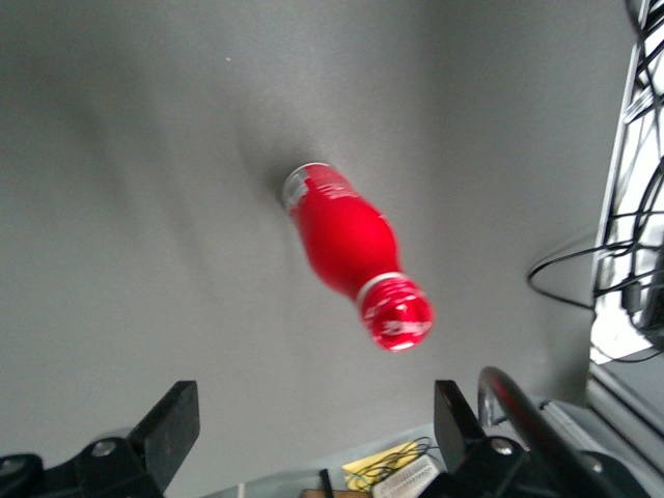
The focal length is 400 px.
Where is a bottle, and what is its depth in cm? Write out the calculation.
Pixel: (349, 241)
Opposite edges: (320, 277), (393, 234)
Span in pixels = sqrt((393 - 320)^2 + (277 - 234)^2) = 85 px
Physical span ≈ 4.7 cm
Distance from the camera = focal length * physical span / span in pixels = 400 * 4.7 / 85 = 22.1 cm
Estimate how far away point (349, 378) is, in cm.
42.3
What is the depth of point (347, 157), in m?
0.322
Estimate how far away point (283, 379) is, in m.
0.400
